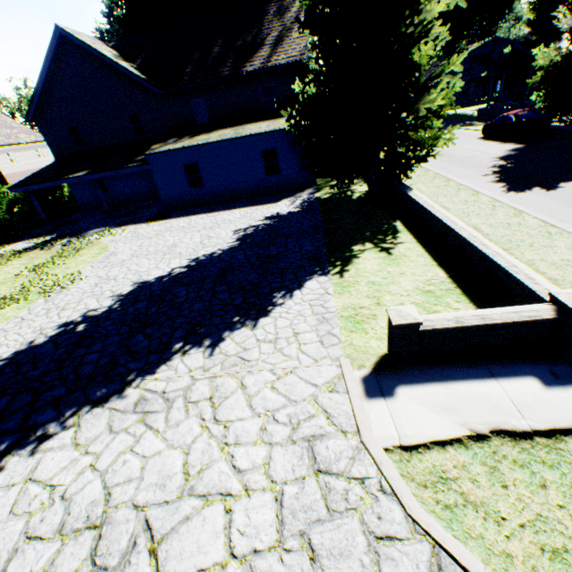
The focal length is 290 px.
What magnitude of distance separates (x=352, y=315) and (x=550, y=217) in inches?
304

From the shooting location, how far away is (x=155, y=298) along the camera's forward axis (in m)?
8.61

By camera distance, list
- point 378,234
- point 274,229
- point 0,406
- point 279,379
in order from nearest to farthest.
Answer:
1. point 279,379
2. point 0,406
3. point 378,234
4. point 274,229

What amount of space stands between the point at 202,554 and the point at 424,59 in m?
12.5

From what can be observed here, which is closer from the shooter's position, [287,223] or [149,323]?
[149,323]

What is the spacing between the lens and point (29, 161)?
4222 cm

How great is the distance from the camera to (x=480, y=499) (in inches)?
123

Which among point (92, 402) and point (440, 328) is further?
point (92, 402)

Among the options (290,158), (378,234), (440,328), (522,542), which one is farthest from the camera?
(290,158)

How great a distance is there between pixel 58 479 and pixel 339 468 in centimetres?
402

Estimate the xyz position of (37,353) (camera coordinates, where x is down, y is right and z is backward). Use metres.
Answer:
(1.68, -6.17, -7.12)

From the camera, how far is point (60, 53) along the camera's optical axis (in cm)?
1923

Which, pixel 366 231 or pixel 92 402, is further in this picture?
pixel 366 231

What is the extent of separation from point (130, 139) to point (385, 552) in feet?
87.5

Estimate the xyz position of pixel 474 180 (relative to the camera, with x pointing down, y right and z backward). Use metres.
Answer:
(-5.03, 8.94, -13.59)

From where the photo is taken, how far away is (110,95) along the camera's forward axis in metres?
20.3

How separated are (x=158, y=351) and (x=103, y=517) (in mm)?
3174

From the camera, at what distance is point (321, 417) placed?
432 centimetres

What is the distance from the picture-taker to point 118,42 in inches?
891

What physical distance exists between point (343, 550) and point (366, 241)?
320 inches

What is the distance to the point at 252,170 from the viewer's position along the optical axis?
1770cm

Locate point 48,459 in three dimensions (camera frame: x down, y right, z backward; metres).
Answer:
(2.70, -3.69, -4.45)

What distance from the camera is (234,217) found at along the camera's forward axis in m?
14.8
